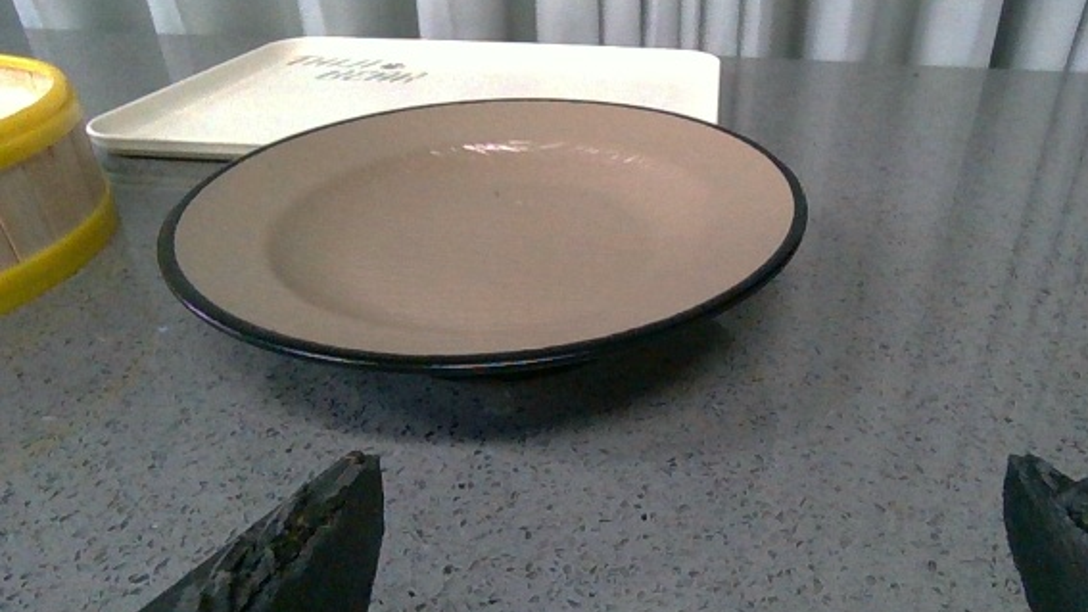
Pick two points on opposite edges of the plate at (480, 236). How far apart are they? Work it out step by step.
Physical span: about 21.0 cm
Opposite edges: (160, 236), (801, 236)
Apparent span = 801 - 160 = 641 px
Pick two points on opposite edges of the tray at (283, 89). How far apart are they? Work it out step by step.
Physical span: about 43.9 cm
Opposite edges: (114, 110), (719, 62)
Apparent span = sqrt((719 - 114)^2 + (110 - 62)^2) = 607 px
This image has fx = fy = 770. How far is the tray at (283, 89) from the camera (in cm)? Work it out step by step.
Depth = focal length * physical span / apparent span = 770 * 43.9 / 607 = 55.7 cm
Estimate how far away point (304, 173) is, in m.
0.313
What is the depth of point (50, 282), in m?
0.312
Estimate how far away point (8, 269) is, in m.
0.294
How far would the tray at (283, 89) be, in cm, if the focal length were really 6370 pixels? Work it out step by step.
Depth = focal length * physical span / apparent span = 6370 * 43.9 / 607 = 460.7 cm
